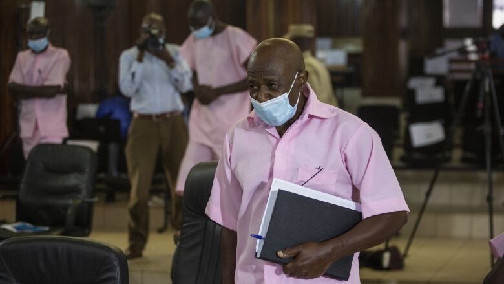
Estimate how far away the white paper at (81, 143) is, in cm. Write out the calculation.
Edges: (67, 140), (98, 149)
Physical size: about 25.8 cm
Size in the image = sqrt((98 - 67)^2 + (149 - 140)^2) = 32 px
Focal length: about 1500 px
Depth = focal length * physical size / size in the image = 1500 * 25.8 / 32 = 1209.4 cm
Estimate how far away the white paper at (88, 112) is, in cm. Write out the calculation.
Edges: (76, 111), (96, 111)
Physical size: about 19.9 cm
Size in the image = 96 - 76 = 20 px
Depth = focal length * physical size / size in the image = 1500 * 19.9 / 20 = 1492.5 cm
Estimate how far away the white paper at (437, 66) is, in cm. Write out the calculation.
Edges: (423, 65), (448, 65)
Physical size: about 36.5 cm
Size in the image = 448 - 423 = 25 px
Depth = focal length * physical size / size in the image = 1500 * 36.5 / 25 = 2190.0 cm
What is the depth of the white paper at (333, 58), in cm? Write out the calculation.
Edges: (316, 55), (347, 55)
Physical size: about 43.0 cm
Size in the image = 347 - 316 = 31 px
Depth = focal length * physical size / size in the image = 1500 * 43.0 / 31 = 2080.6 cm
